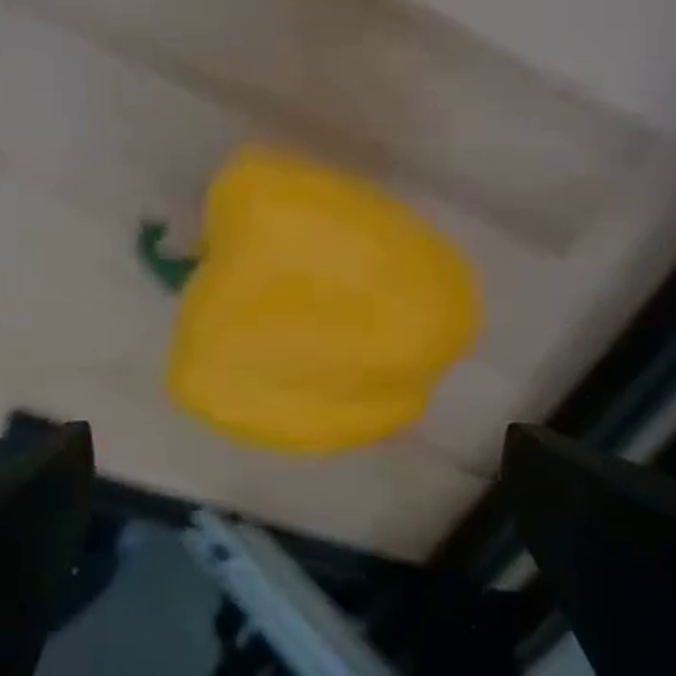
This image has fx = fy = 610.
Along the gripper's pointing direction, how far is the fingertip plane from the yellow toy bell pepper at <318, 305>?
Around 5.1 centimeters.

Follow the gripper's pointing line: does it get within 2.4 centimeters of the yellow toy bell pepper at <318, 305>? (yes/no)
Yes.

